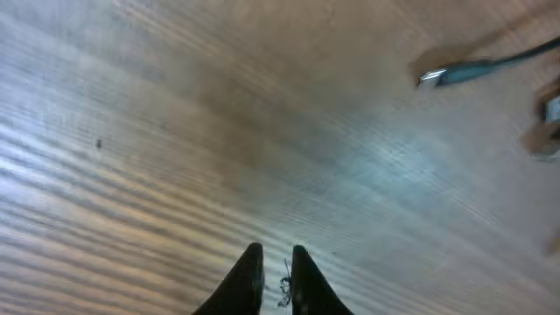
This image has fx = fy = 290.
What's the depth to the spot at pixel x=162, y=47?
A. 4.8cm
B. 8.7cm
B.
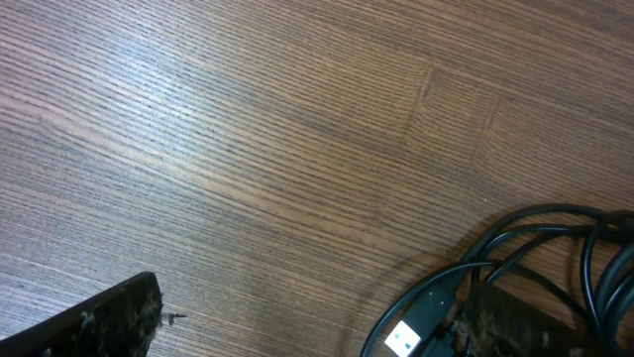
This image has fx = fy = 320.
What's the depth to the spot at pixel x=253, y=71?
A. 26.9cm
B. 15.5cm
B.
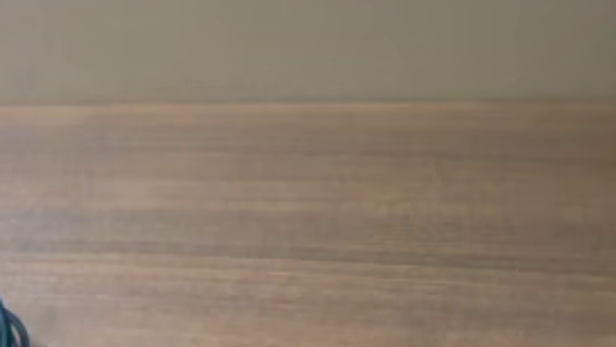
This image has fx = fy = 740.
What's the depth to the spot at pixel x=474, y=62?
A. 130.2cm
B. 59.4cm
B.
